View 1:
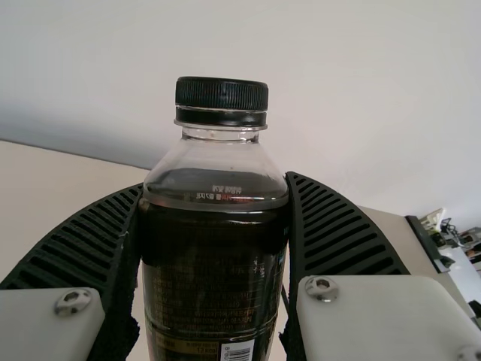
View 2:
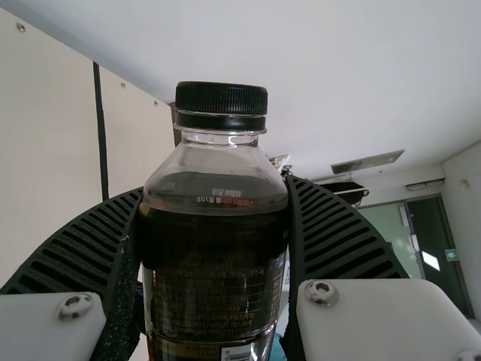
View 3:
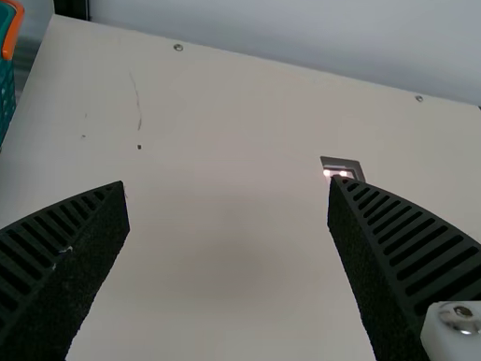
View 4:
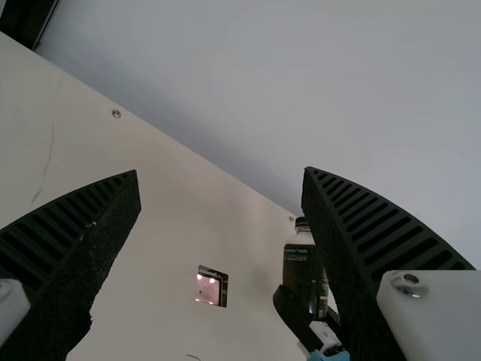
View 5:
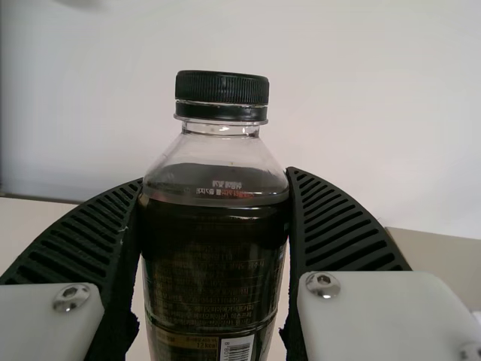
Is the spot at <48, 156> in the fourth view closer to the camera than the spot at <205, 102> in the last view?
no
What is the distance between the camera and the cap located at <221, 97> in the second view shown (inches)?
4.0 in
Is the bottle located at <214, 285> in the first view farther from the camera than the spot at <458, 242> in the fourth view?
no
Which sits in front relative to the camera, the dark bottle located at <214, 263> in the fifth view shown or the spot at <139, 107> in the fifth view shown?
the dark bottle located at <214, 263> in the fifth view shown
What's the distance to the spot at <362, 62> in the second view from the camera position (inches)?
32.5 in
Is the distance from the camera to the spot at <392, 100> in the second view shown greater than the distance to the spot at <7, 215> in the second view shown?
yes
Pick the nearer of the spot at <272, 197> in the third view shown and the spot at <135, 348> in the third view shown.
the spot at <135, 348> in the third view shown
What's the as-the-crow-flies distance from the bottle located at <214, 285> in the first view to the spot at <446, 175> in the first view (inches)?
54.0 in
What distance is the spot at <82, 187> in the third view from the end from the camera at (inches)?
14.2 in
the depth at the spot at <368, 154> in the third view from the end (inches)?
20.4 in
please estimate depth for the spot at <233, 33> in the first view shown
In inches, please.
19.2 in
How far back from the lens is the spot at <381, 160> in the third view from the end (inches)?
20.4 in
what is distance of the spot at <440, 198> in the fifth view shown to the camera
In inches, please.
33.8 in
